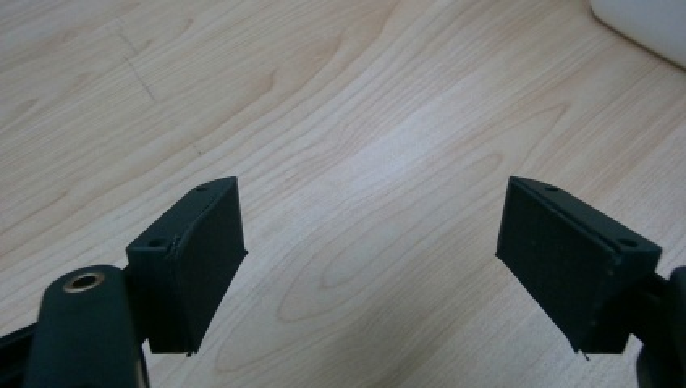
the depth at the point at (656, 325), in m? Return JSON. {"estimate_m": 0.063}
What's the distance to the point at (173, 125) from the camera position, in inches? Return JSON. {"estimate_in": 8.0}
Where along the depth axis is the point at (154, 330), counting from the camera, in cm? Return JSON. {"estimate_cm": 7.1}
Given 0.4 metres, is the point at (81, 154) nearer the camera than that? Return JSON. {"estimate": true}
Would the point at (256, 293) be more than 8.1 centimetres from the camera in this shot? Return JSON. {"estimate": true}
